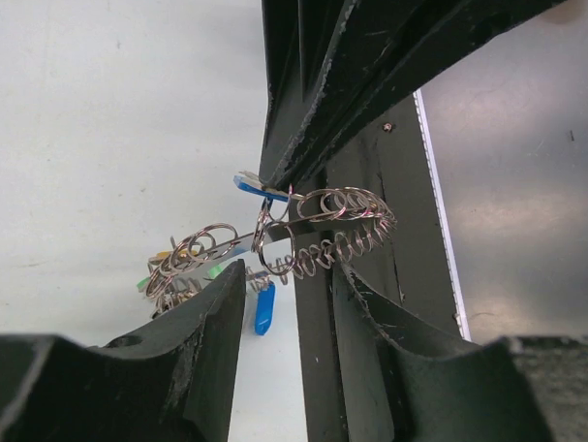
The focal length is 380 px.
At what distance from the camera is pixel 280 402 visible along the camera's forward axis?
32.0cm

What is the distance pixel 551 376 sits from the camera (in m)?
0.032

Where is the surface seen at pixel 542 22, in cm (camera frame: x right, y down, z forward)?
(34.3, -27.3, 52.1)

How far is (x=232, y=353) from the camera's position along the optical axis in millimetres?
116

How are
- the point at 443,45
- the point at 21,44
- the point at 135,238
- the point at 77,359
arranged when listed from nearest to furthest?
the point at 77,359 → the point at 443,45 → the point at 135,238 → the point at 21,44

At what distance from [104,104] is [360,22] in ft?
1.172

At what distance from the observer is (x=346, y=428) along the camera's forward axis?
1.063 ft

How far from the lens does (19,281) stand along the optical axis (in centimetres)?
31.2

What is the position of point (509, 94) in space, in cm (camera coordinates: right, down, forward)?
(26.8, -15.7, 46.9)

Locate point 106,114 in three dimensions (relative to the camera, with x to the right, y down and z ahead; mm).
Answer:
(-184, -104, 368)

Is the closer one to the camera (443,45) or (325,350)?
(443,45)

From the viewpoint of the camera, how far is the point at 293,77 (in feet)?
0.385

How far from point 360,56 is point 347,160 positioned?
0.308 meters

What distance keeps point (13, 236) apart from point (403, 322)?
0.355 m

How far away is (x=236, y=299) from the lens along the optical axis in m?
0.126

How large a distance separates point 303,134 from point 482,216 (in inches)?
14.16

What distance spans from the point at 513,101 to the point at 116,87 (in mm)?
460

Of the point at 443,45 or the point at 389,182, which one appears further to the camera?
the point at 389,182

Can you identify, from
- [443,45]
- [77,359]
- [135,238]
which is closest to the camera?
[77,359]

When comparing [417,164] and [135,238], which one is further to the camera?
[417,164]

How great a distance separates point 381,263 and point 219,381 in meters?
0.292

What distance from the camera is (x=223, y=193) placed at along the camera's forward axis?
367 millimetres

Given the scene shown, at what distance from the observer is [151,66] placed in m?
0.392
